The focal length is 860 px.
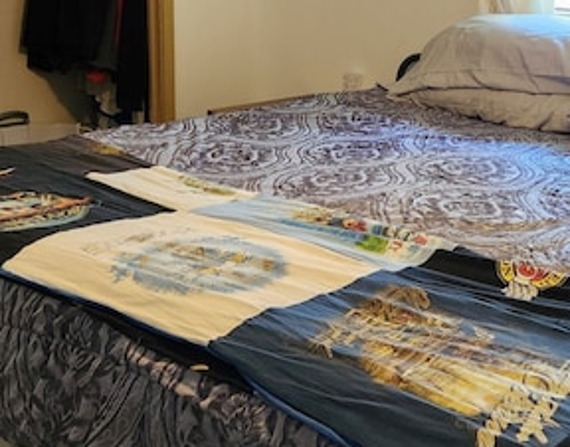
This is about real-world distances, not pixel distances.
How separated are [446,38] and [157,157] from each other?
116 cm

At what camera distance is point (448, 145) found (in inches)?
87.8

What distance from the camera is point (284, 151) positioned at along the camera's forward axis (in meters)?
2.14

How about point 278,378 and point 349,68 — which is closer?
point 278,378

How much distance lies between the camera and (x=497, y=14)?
9.22ft

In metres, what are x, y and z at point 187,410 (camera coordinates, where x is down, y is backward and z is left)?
(0.23, -1.11, 0.12)

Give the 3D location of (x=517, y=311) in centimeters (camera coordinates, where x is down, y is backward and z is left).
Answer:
(12, -119, -33)

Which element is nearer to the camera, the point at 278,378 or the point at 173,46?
the point at 278,378

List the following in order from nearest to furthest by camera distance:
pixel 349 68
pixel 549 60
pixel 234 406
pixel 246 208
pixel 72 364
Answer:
1. pixel 234 406
2. pixel 72 364
3. pixel 246 208
4. pixel 549 60
5. pixel 349 68

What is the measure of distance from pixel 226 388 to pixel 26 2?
3.31m

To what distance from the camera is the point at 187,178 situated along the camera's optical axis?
1.84 m

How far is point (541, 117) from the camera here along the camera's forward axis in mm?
2407

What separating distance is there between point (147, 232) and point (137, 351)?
13.4 inches

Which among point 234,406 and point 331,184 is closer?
point 234,406

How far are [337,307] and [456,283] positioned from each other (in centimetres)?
21

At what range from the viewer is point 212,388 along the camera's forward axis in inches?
43.0

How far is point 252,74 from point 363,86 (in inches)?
25.8

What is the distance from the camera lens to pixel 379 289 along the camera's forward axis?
1261mm

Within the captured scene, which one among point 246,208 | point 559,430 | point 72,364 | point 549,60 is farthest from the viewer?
point 549,60

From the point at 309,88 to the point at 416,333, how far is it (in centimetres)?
272

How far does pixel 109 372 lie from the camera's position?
1230 mm

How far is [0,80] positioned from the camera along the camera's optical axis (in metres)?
4.05

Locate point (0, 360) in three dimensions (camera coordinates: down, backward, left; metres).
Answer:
(0.21, -1.43, 0.44)
